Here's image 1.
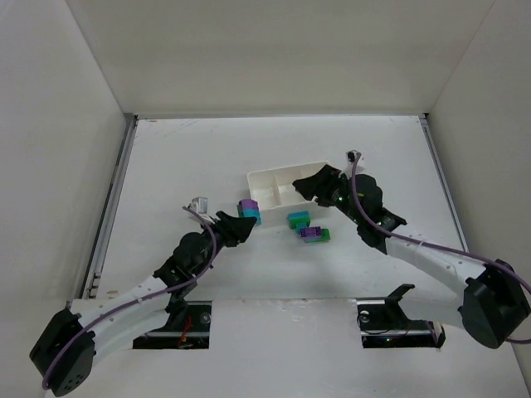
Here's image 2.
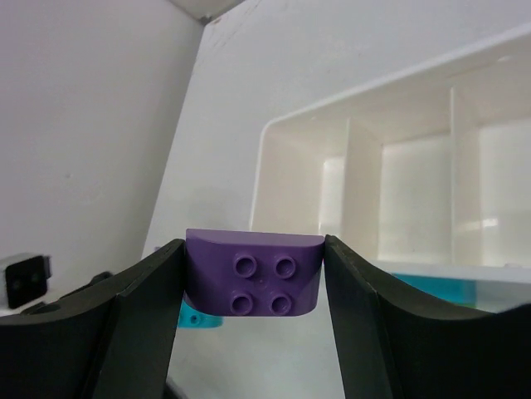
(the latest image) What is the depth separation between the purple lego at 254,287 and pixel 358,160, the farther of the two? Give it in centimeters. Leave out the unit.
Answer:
16.5
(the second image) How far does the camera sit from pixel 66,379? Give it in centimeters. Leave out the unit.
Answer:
6.2
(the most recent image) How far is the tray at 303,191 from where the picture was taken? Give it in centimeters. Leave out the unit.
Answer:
36.4
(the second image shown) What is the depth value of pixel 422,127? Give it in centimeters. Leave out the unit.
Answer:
28.7
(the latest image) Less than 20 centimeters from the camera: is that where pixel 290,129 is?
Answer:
No
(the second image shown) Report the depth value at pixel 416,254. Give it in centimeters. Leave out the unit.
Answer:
28.4
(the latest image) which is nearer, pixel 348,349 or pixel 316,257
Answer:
pixel 348,349
